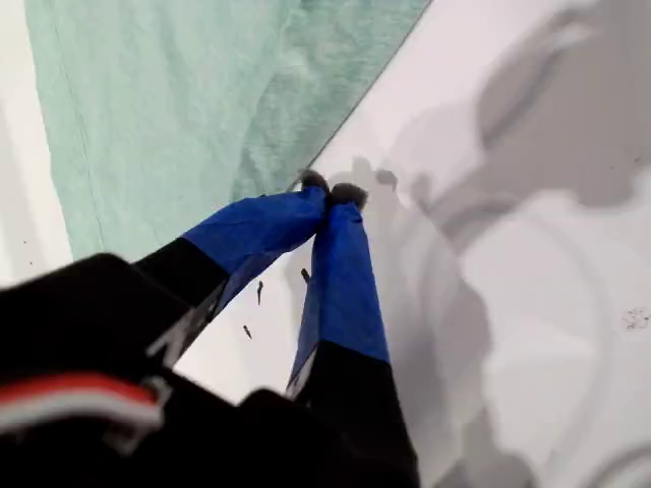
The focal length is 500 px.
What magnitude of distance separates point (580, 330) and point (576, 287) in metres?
0.016

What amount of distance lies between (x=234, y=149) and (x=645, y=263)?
183 mm

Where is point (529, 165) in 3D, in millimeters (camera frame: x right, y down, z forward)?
(76, -29, 186)

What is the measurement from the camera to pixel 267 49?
23.8cm

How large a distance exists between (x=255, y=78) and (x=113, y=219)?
0.461 ft

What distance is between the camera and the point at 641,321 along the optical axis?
0.172 meters

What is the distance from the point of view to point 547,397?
187 millimetres

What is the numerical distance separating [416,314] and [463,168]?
63mm

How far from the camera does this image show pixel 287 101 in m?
0.224

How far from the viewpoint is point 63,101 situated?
1.066 ft

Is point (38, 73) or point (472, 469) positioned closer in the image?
point (472, 469)

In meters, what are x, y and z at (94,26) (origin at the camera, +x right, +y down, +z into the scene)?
(-0.135, -0.129, 0.298)

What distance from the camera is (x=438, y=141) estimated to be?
7.92 inches

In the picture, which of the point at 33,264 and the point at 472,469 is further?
the point at 33,264

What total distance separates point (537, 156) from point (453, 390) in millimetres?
98

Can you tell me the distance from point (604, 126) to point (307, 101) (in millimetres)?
116

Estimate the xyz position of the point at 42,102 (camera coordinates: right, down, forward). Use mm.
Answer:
(-189, -96, 339)

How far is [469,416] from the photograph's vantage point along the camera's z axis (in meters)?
0.202

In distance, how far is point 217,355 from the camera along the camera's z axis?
271mm

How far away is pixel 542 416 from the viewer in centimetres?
18.8

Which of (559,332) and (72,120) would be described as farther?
(72,120)
